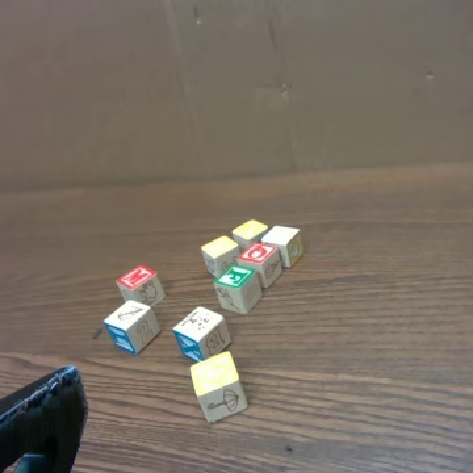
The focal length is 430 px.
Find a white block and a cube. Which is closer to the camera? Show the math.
White block: pixel (281, 237), depth: about 43.2 cm
Cube: pixel (202, 335), depth: about 32.8 cm
Depths: 32.8 < 43.2
Answer: cube
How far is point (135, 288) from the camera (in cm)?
39.9
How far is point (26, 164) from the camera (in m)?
0.778
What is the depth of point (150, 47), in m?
0.601
